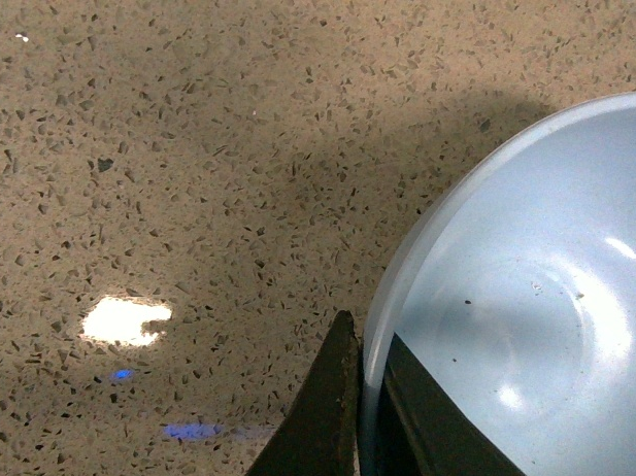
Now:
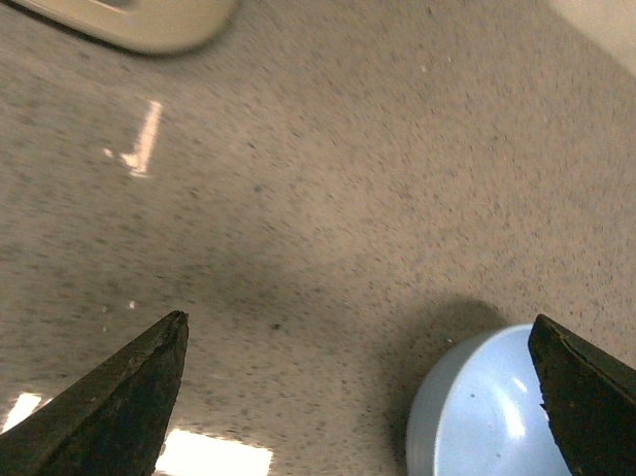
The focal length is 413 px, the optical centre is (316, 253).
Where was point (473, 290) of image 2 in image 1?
[530, 84]
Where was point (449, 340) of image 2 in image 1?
hidden
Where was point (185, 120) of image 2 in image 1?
out of view
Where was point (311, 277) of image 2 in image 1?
[170, 60]
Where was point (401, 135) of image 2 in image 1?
out of view
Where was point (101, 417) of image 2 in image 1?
on the gripper
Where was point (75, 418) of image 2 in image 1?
on the gripper
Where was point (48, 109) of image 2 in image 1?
out of view
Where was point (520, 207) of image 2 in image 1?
out of view
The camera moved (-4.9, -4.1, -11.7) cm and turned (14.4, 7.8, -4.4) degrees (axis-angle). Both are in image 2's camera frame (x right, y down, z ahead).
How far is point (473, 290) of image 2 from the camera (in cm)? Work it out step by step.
Same point in image 1: (530, 84)
Lens distortion: small
Corrected for the turn = (530, 84) rotated by (-14.4, -7.8, 4.4) degrees = (460, 215)
Parallax in y = 215 - 290 = -75 px
Pixels from centre = 215 - 253 = -38 px
Depth = (focal length · move down - pixels from centre · move ahead) / parallax = (413 · (-4.1) - (-38) · (-11.7)) / (-75) = (-1693.3 - 444.6) / (-75) = -2137.9 / (-75) = 28.5 cm
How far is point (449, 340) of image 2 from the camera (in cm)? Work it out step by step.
Same point in image 1: hidden, so can't triangulate
Depth ≈ 26.3 cm
